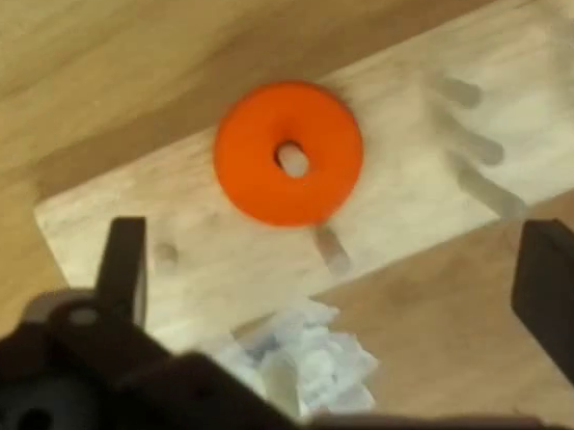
To grasp the bright orange disc at (291,113), what opening width is needed? 3.7cm
The bright orange disc at (291,113) — depth? 18.7cm
